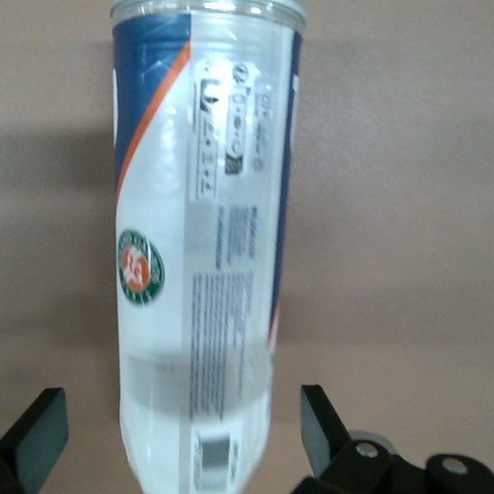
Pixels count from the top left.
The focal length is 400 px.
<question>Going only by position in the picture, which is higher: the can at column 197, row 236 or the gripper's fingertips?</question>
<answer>the can at column 197, row 236</answer>
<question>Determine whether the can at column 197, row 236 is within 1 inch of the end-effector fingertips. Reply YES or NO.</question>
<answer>NO</answer>
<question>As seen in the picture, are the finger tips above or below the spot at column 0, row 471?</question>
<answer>above</answer>
